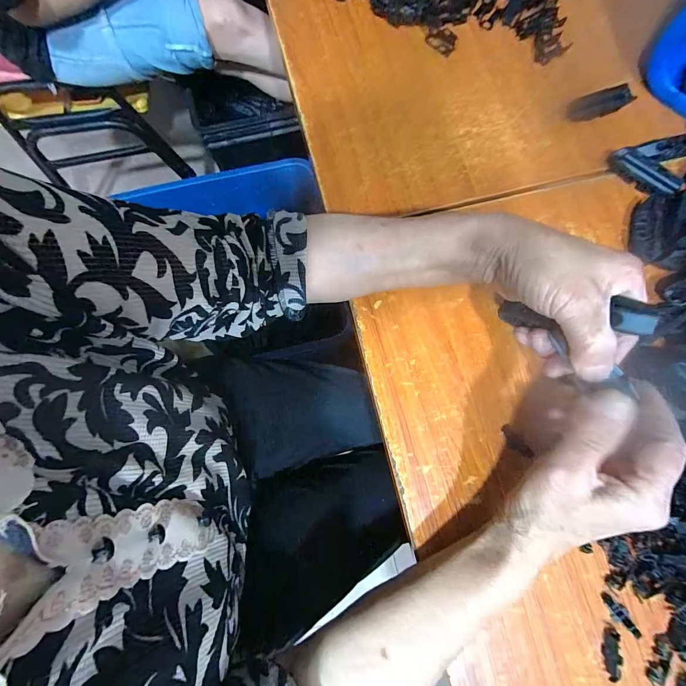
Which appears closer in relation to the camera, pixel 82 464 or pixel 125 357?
pixel 82 464

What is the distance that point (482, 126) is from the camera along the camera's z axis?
0.384m

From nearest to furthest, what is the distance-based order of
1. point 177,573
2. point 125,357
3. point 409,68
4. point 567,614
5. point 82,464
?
point 82,464 → point 177,573 → point 125,357 → point 567,614 → point 409,68

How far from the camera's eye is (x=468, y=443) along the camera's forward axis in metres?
0.306

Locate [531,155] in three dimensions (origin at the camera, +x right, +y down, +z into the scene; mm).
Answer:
(211, -210, 377)

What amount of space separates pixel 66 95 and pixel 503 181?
967 mm

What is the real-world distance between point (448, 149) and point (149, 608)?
467 mm

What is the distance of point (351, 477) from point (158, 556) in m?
0.232

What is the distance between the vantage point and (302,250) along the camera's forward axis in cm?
28.2

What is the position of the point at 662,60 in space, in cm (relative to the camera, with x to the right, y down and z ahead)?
(34.0, -30.1, 35.9)

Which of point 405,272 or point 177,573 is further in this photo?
point 405,272

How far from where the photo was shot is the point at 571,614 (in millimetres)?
280

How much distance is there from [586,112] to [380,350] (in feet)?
1.193

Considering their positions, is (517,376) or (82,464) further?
(517,376)

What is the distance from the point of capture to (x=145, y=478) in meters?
0.216

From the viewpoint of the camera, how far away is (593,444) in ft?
0.674

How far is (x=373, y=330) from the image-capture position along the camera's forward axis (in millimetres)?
326

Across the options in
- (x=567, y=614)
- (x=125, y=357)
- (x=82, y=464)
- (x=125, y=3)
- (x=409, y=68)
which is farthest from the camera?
(x=125, y=3)

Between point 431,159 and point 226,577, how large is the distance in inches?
17.17

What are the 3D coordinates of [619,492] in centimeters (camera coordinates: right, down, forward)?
(16.7, 9.0, 20.4)

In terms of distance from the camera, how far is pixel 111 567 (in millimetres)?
178

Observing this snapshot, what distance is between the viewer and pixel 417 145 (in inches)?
14.77

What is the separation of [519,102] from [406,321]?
11.95 inches
